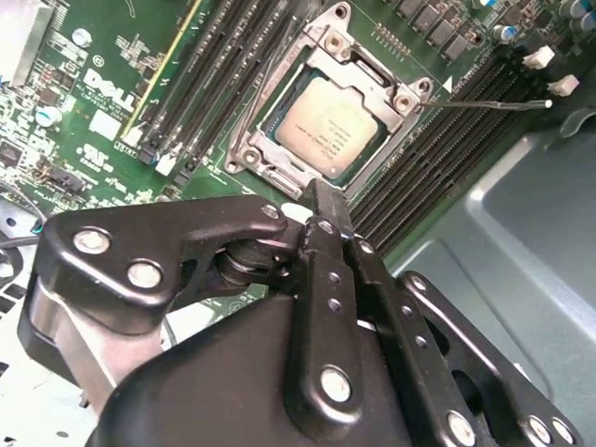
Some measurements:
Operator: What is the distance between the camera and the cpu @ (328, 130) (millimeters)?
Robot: 195 mm, roughly.
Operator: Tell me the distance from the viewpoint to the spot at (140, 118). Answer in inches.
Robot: The camera is 6.9 in from the spot at (140, 118).
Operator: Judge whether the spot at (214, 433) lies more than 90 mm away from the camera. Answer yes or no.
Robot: No
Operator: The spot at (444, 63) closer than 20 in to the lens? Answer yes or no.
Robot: Yes
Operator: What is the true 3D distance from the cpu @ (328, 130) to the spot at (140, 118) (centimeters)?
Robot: roughly 9.3 cm
